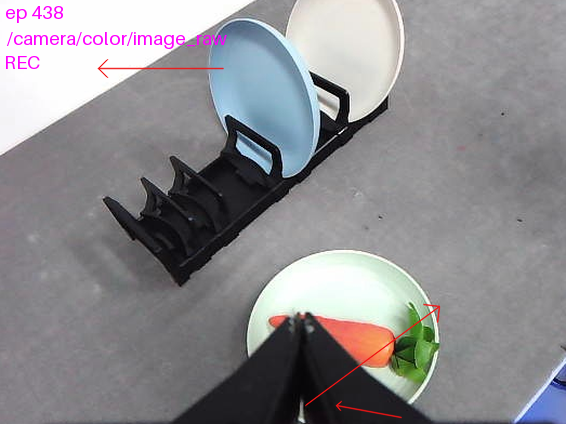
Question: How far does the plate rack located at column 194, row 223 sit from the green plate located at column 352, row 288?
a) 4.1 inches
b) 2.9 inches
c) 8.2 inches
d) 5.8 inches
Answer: c

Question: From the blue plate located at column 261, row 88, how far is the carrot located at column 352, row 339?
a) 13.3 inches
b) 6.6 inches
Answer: a

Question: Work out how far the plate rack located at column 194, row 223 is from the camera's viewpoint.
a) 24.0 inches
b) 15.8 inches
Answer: a

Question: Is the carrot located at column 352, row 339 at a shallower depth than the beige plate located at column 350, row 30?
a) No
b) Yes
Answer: b

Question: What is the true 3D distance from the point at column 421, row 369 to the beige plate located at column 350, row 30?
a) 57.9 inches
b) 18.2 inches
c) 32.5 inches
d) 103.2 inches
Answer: b

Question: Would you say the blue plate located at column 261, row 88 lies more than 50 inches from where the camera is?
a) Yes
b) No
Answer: b

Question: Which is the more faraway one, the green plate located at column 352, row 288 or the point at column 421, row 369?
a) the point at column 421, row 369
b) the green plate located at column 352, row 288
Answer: b

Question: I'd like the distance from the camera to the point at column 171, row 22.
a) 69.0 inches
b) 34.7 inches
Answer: b

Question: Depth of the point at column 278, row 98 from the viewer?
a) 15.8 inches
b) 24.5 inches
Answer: b

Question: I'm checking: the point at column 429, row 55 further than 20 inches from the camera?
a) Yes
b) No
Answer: a

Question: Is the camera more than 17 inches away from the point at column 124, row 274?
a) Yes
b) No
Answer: a

